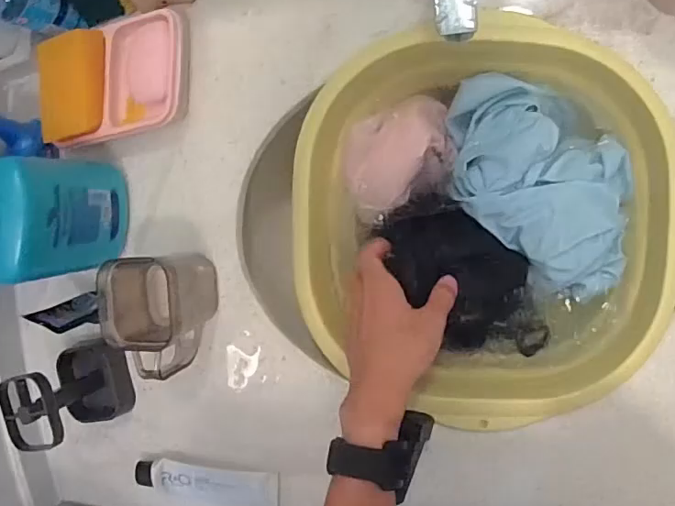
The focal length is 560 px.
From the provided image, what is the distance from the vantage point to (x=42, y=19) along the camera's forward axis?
49.3 cm

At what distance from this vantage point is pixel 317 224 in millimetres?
508

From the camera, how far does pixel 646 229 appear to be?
0.46 metres

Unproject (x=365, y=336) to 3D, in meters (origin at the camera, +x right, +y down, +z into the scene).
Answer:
(0.020, 0.063, 0.421)

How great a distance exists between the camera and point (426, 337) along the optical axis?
412 mm

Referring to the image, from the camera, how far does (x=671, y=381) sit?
432 mm

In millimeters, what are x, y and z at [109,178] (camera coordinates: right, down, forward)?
(-217, -73, 501)

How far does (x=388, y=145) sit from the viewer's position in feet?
1.68

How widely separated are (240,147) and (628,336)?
39.5 centimetres

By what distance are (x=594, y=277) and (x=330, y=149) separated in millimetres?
272

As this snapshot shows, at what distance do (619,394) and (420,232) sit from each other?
0.23 meters

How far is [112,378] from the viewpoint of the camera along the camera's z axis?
552 millimetres

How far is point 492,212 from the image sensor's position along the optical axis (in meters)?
0.49

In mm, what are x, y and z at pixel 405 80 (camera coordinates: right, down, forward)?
(59, -163, 513)

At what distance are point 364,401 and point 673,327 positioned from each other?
0.28m

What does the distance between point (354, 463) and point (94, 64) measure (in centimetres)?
43.3

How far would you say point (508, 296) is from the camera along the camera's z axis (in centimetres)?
50.7

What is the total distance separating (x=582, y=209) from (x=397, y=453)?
0.880 ft
